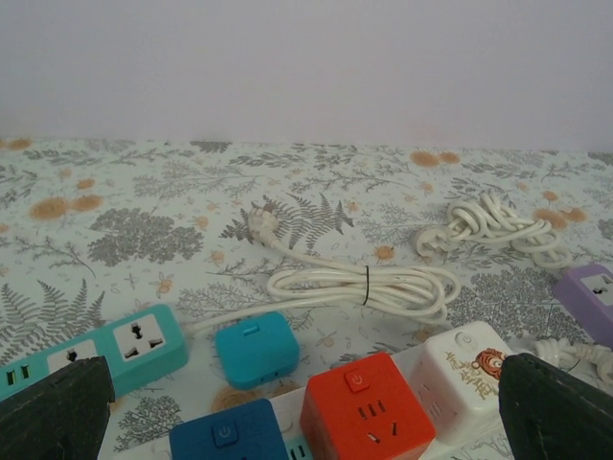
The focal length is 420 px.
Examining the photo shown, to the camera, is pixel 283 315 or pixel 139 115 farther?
pixel 139 115

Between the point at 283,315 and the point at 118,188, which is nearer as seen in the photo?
the point at 283,315

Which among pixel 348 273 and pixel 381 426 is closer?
pixel 381 426

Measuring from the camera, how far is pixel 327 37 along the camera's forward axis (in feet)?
1.660

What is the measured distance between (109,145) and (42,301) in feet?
0.878

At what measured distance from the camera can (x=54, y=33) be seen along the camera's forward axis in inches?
18.74

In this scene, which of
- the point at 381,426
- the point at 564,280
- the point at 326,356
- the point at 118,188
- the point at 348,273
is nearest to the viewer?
the point at 381,426

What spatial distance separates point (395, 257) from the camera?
1.507 ft

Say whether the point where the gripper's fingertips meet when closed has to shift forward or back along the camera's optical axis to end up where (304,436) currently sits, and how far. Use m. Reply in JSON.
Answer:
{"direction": "forward", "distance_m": 0.191}

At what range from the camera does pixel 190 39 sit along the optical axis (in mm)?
494

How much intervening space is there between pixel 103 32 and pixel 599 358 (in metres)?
0.617

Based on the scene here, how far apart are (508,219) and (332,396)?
0.326 metres

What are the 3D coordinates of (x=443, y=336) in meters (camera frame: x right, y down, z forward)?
(0.094, 0.073, 0.286)

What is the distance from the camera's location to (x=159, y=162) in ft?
1.804

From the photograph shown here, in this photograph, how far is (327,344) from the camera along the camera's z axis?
0.374 meters

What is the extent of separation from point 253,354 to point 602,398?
298 mm

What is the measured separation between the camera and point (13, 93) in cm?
52.1

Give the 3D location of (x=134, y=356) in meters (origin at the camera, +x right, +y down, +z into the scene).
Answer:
(-0.134, 0.098, 0.317)

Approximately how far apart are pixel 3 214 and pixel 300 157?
368 millimetres

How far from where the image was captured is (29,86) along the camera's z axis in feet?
1.699

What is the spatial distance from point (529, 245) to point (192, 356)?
14.95 inches

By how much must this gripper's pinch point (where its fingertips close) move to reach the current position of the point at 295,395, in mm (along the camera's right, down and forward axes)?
(-8, 88, 212)

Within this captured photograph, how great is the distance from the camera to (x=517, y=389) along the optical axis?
88 mm

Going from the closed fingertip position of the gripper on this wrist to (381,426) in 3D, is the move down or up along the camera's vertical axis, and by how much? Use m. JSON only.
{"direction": "down", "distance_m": 0.078}

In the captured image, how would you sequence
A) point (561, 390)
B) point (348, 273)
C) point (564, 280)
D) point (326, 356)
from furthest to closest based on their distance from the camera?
1. point (564, 280)
2. point (348, 273)
3. point (326, 356)
4. point (561, 390)

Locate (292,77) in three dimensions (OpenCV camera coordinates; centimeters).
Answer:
(-1.9, -19.9, 53.8)

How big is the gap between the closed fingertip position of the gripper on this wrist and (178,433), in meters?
0.165
